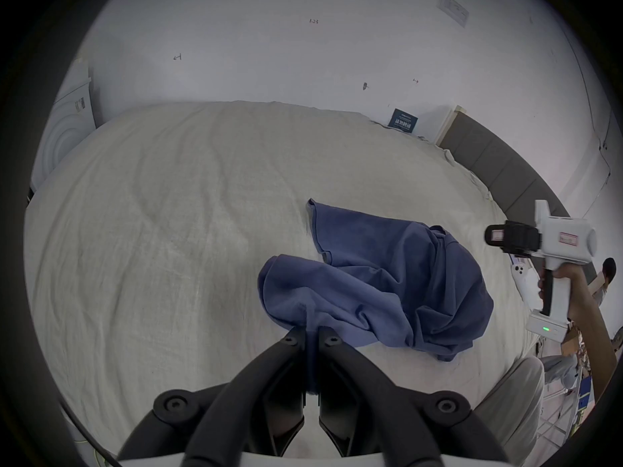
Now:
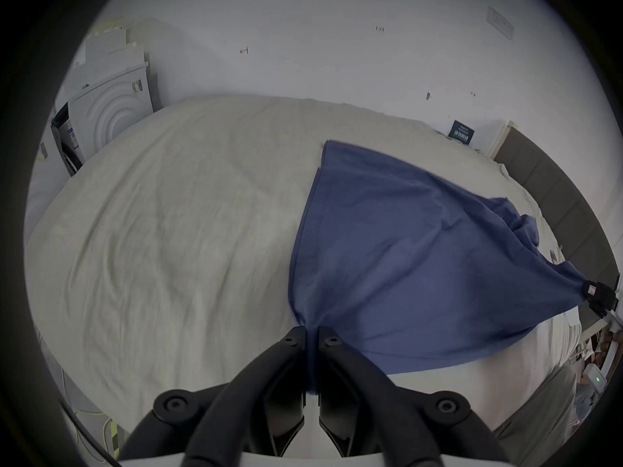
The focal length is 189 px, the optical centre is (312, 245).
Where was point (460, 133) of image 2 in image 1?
[402, 121]
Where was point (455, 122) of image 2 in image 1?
[396, 111]
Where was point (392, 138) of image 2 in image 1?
[307, 134]
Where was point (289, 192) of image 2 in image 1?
[169, 216]
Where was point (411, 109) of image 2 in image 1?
[346, 101]
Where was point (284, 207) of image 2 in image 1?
[161, 232]
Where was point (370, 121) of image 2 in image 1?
[290, 119]
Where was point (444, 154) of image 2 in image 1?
[370, 144]
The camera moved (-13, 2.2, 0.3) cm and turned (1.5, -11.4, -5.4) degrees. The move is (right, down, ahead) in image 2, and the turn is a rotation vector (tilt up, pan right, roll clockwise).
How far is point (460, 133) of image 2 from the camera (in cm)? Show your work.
Same point in image 1: (402, 121)
Lens distortion: too large to triangulate
Depth by eye ~ 77.6 cm
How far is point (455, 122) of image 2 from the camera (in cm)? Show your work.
Same point in image 1: (396, 111)
Lens distortion: too large to triangulate
Depth by eye ~ 73.9 cm
